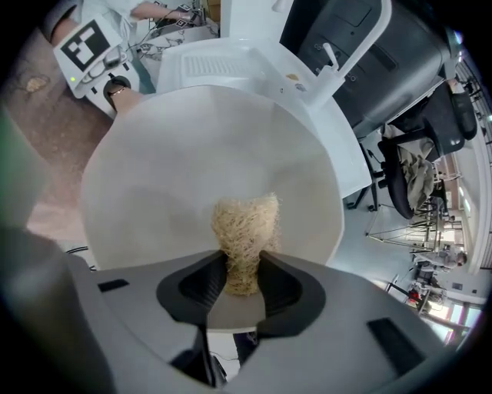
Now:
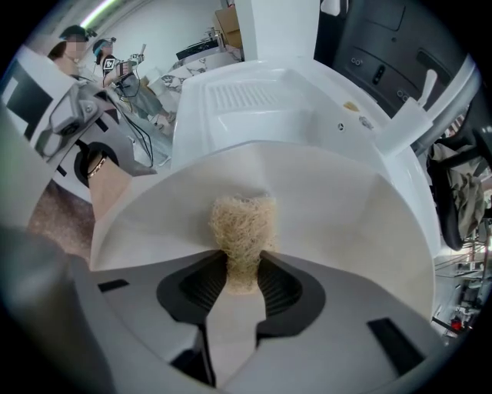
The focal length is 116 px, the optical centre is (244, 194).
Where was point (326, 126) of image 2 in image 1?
[273, 91]
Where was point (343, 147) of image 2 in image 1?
[282, 105]
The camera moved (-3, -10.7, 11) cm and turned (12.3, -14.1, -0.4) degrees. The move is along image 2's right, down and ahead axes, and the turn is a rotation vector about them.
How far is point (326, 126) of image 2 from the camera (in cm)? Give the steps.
In image 1: (273, 91)
Lens distortion: too large to triangulate
Depth ≈ 23.9 cm
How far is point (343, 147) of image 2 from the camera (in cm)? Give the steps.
In image 1: (282, 105)
Lens distortion: too large to triangulate
Depth ≈ 21.2 cm
